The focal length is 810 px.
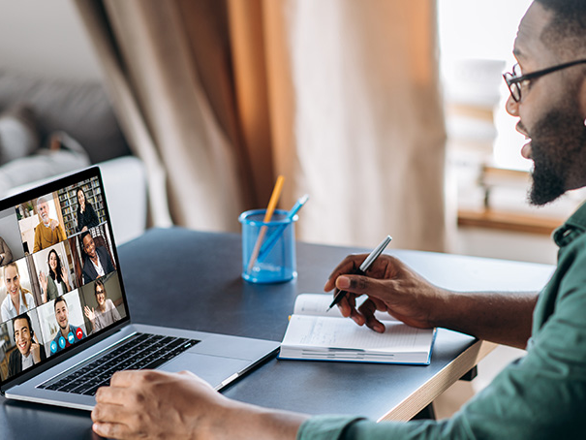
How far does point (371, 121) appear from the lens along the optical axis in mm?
2590

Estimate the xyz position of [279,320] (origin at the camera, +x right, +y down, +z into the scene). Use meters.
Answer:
(-0.02, 0.17, 1.36)

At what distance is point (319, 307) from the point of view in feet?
4.57

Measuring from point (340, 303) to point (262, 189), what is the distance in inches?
63.6

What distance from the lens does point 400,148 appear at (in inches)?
102

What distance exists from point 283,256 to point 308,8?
1.26 metres

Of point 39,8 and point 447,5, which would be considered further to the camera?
point 39,8

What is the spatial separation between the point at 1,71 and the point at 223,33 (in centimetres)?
99

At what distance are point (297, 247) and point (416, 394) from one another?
2.26 feet

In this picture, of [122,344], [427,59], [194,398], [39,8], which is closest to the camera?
[194,398]

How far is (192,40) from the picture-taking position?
275 centimetres

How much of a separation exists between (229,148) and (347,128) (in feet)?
1.45

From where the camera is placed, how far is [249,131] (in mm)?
2857

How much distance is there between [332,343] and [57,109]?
6.52 ft

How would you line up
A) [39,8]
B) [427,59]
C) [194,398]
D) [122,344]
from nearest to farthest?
1. [194,398]
2. [122,344]
3. [427,59]
4. [39,8]

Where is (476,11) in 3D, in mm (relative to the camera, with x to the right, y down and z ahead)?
(586, -668, 2606)

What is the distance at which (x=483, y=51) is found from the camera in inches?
105

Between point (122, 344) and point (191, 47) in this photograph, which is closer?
point (122, 344)

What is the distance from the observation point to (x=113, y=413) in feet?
3.33

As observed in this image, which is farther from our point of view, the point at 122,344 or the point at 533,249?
the point at 533,249

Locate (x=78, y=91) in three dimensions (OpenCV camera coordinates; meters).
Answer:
(-0.78, -0.47, 2.97)

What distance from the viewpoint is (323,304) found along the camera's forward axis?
55.1 inches

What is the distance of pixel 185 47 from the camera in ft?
8.86
